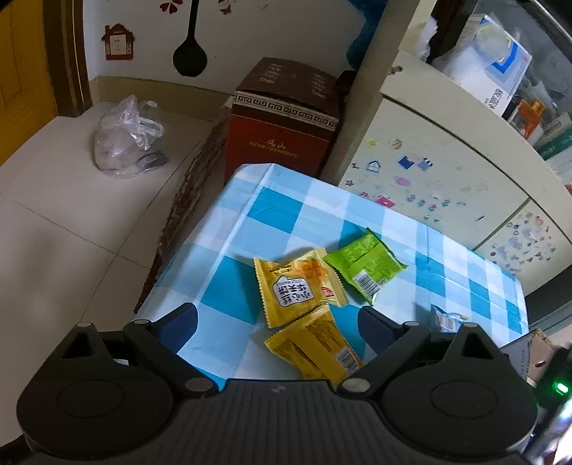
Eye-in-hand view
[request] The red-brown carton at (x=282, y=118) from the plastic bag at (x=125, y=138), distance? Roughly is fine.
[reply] 388 millimeters
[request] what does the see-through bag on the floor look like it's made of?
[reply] thin clear plastic
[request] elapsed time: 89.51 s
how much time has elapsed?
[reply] 89.51 seconds have elapsed.
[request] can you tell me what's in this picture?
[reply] a black gripper is reaching over a checked table with some small colorful packets and a dark reddish-brown box, with a tiled floor off to the left.
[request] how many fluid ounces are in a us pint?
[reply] 16 fluid ounces
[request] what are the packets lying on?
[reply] they're on a table with a blue and white checked covering.
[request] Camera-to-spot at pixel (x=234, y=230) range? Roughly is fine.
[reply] 283 millimeters
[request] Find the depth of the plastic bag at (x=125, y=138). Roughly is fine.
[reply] 536 millimeters
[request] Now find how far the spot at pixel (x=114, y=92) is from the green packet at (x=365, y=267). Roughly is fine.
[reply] 1111 millimeters
